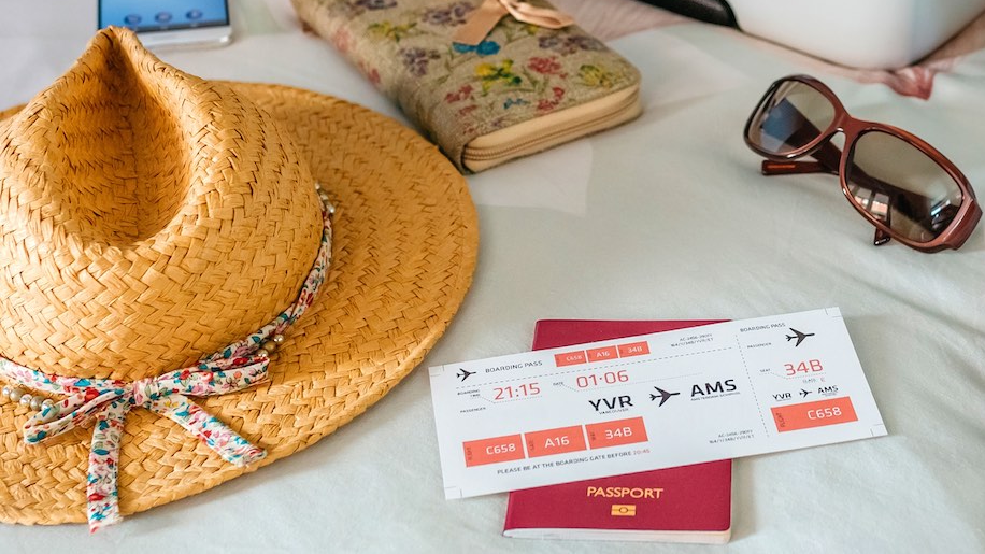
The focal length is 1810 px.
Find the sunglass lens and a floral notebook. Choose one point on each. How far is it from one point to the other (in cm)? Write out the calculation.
Sunglass lens: at (902, 185), depth ≈ 94.5 cm
Floral notebook: at (466, 76), depth ≈ 102.2 cm
Difference across the image ≈ 24.3 cm
Depth difference = 102.2 - 94.5 = 7.7 cm
Distance = sqrt(difference across the image^2 + depth difference^2) = sqrt(24.3^2 + 7.7^2) = 25.5 cm
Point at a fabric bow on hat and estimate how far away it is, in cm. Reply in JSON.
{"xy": [154, 399], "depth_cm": 83.6}
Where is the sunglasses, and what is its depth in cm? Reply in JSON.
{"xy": [866, 165], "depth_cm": 95.8}
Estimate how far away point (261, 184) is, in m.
0.851
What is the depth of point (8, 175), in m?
0.826
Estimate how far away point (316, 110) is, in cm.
101.2
